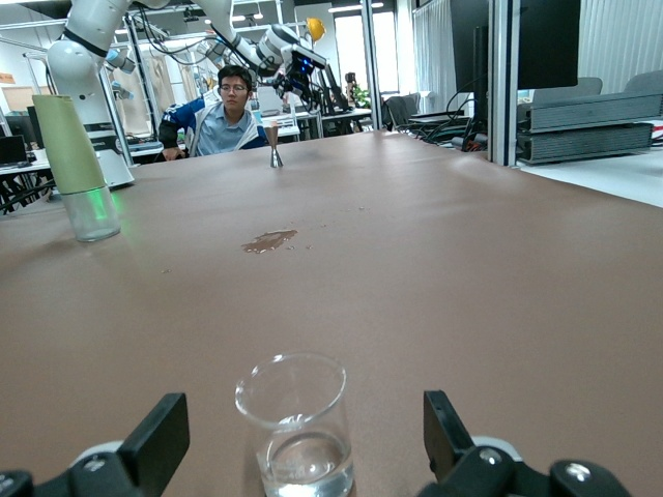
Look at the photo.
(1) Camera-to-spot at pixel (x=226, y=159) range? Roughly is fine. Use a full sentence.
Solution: From the lens, the spot at pixel (x=226, y=159) is about 1556 millimeters away.
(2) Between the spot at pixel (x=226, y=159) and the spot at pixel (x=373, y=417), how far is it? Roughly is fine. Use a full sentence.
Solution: Taking depth into account, the spot at pixel (x=373, y=417) and the spot at pixel (x=226, y=159) are 1464 millimeters apart.
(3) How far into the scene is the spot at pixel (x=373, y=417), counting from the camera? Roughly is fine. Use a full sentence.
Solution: The z-distance from the camera to the spot at pixel (x=373, y=417) is 234 millimeters.
